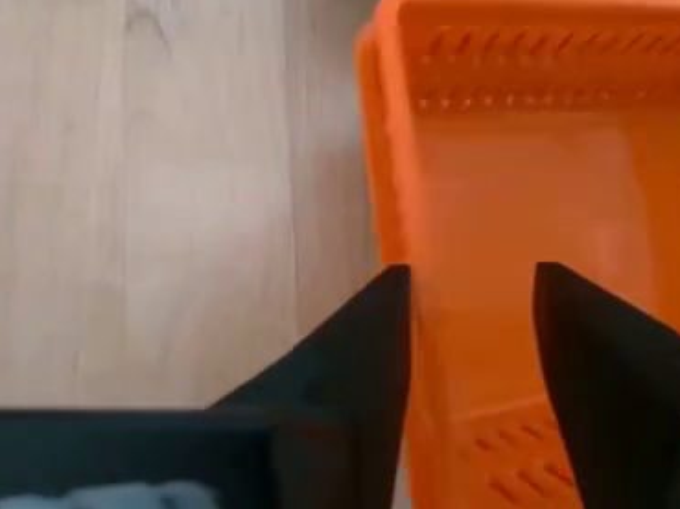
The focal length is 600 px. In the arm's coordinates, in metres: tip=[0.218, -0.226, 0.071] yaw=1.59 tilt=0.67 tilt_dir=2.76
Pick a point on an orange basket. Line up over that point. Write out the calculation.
Orange basket: at (642, 200)
Spot straight below the gripper: (379, 304)
Offset right in the image ≈ 0.086 m
Offset up in the image ≈ 0.034 m
Image right, in the arm's axes = (cos(yaw), sin(yaw)) = (cos(1.59), sin(1.59)) = (-0.019, 1.000)
Image up, in the arm's axes = (-sin(yaw), cos(yaw)) = (-1.000, -0.019)
Move = offset right · image right + offset up · image up = 0.086 · (-0.019, 1.000) + 0.034 · (-1.000, -0.019) = (-0.036, 0.085) m
Goal = tip + move = (0.218, -0.226) + (-0.036, 0.085) = (0.182, -0.141) m
Length of the move = √((-0.036)² + 0.085²) = 0.092 m
Lined up before the move (within 0.02 m)? 0.092 ≥ 0.02, so no
